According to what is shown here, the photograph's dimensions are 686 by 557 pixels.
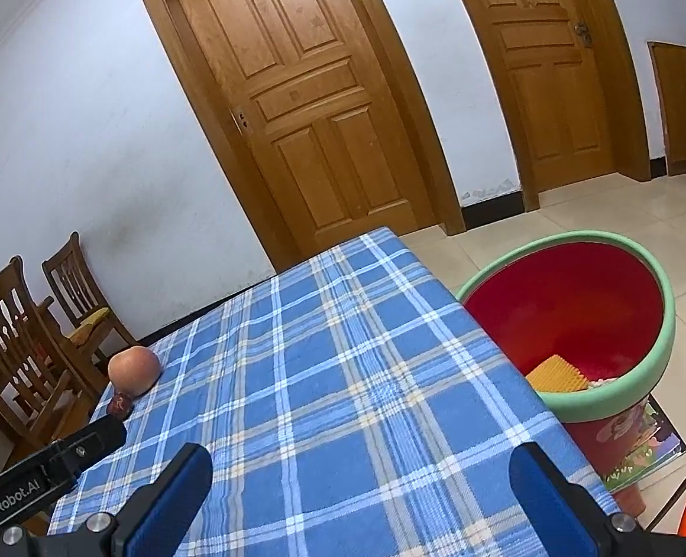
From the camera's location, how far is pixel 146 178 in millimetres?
1610

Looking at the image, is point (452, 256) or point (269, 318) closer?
point (269, 318)

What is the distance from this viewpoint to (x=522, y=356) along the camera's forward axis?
0.46 metres

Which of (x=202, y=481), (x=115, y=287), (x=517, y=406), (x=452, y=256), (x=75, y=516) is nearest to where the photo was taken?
(x=202, y=481)

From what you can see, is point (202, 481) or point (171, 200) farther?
point (171, 200)

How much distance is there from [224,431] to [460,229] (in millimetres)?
1692

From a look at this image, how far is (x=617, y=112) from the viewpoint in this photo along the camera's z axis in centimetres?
158.1

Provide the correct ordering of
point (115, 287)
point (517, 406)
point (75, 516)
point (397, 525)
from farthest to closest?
1. point (115, 287)
2. point (75, 516)
3. point (517, 406)
4. point (397, 525)

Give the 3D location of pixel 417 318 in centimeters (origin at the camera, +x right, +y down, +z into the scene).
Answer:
(6.9, 3.7, 33.1)

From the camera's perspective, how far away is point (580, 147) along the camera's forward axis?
177.5cm

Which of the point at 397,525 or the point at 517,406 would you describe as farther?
the point at 517,406

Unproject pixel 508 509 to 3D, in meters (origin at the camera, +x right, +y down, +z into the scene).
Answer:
(0.089, 0.120, 0.149)

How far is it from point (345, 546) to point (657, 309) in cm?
34.2

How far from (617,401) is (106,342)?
2.48 m

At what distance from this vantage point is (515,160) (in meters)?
1.62

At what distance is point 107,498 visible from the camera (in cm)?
27.5

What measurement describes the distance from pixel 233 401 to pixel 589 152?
237.1cm

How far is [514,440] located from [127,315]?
2.24m

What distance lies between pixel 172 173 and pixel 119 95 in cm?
54.7

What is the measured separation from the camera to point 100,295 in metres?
1.75

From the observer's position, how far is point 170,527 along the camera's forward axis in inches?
2.77

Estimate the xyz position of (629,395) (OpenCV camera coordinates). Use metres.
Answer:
(0.224, 0.080, 0.207)

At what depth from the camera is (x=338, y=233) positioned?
2038 millimetres
